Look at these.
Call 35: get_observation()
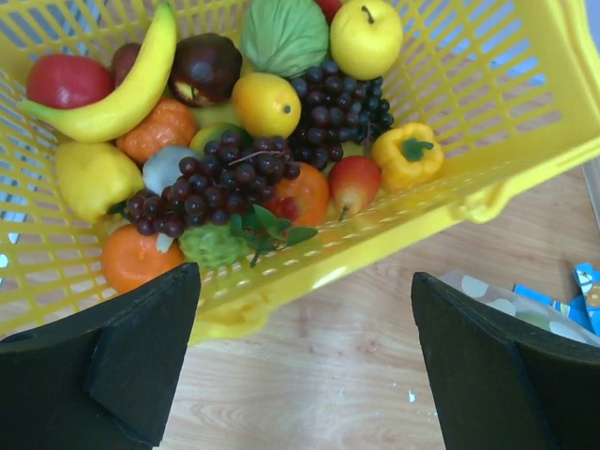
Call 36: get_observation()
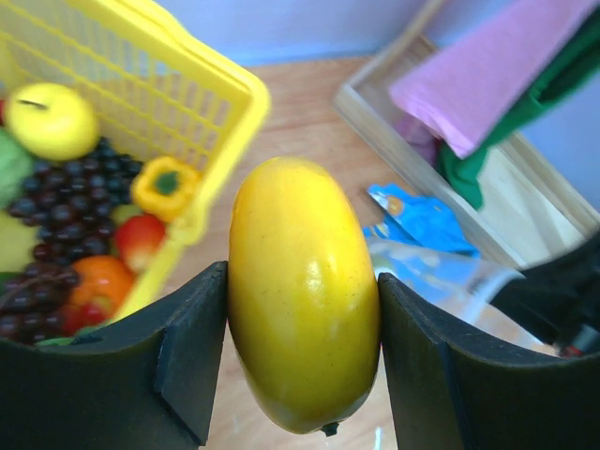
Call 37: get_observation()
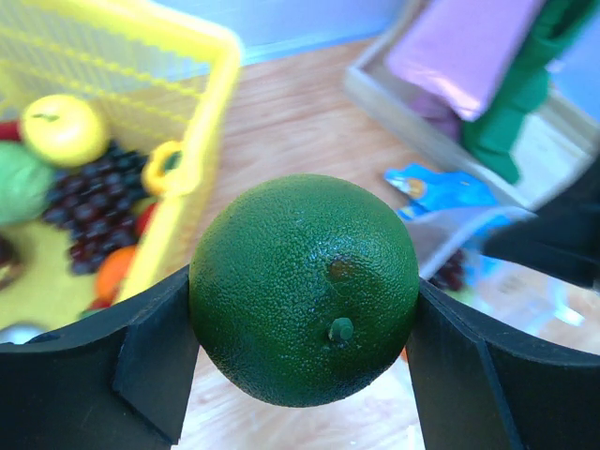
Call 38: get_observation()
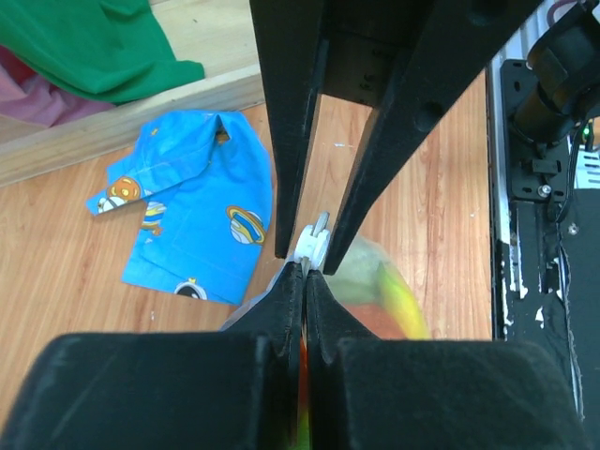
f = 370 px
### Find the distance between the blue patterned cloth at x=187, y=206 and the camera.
0.418 metres.

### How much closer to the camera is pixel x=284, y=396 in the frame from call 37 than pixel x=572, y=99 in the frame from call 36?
0.616 metres.

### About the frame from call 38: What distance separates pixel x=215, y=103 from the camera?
0.440 metres.

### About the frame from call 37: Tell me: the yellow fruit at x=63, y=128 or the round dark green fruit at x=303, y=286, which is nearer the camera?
The round dark green fruit.

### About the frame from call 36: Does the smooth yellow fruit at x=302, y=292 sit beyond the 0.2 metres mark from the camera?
No.

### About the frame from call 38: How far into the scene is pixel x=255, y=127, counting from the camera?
0.460 metres.

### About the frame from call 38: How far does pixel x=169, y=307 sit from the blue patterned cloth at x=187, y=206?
0.113 metres.

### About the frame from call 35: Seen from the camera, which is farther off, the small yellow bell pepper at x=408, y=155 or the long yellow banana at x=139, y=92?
The small yellow bell pepper.

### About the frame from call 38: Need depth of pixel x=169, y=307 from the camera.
0.389 metres.

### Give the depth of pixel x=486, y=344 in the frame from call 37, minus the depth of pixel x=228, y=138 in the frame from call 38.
-0.320 metres.

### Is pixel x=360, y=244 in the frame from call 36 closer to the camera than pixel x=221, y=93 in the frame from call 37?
Yes.

